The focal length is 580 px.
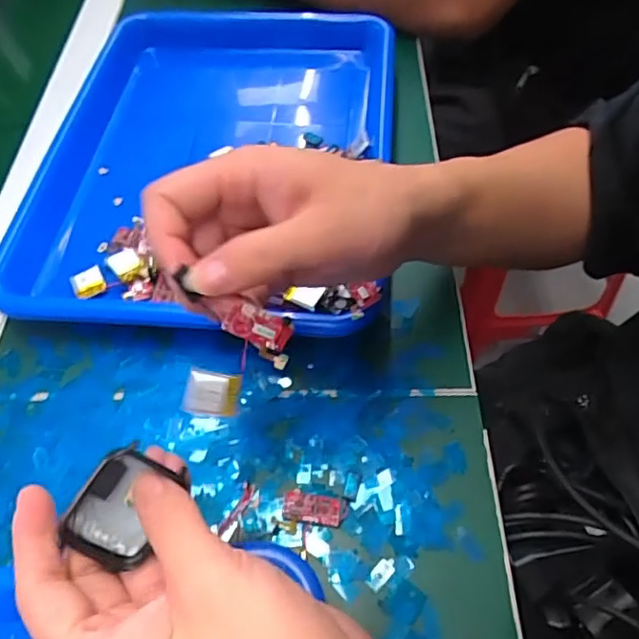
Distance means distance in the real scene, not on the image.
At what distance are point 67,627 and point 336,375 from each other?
7.71 inches

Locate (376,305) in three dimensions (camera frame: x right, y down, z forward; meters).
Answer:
(0.033, -0.008, 0.340)

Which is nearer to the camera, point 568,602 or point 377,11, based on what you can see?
point 568,602

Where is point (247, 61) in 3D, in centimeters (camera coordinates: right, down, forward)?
(-6.7, -23.8, 53.7)

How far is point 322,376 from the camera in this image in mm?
354

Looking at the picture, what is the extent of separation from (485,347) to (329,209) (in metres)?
0.88

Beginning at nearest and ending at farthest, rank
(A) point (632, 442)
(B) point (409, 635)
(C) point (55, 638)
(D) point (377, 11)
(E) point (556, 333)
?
(C) point (55, 638) → (B) point (409, 635) → (A) point (632, 442) → (D) point (377, 11) → (E) point (556, 333)

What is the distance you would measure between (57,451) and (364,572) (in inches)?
7.19

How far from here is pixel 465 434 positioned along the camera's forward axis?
13.01 inches

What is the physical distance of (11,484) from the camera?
1.054ft

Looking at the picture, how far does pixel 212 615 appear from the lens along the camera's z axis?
18.6 centimetres

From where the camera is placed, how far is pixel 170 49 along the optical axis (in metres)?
0.54

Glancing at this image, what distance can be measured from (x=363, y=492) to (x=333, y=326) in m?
0.09

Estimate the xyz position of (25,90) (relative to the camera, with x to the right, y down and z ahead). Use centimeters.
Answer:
(-63.0, -49.0, 124.8)

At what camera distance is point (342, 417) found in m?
0.34

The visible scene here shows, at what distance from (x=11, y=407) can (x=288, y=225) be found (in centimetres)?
22.2

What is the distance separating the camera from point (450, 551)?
0.30 meters

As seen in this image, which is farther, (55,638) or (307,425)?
(307,425)

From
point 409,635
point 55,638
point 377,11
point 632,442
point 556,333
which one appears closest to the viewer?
point 55,638

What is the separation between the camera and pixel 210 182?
0.24 metres

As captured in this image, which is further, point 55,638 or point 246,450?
point 246,450

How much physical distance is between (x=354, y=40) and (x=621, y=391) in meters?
0.36

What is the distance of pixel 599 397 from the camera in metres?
0.43
